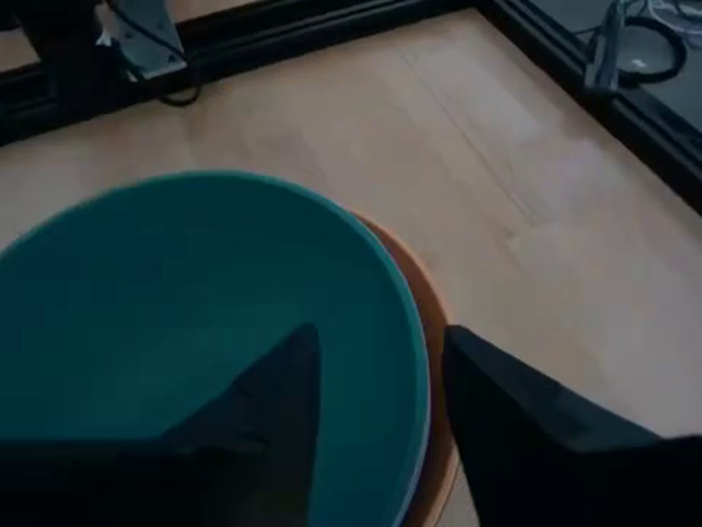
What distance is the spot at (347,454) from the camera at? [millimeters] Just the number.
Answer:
166
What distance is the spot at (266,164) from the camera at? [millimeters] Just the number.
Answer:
363
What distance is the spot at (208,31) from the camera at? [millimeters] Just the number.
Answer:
443
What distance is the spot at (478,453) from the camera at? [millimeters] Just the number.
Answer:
83
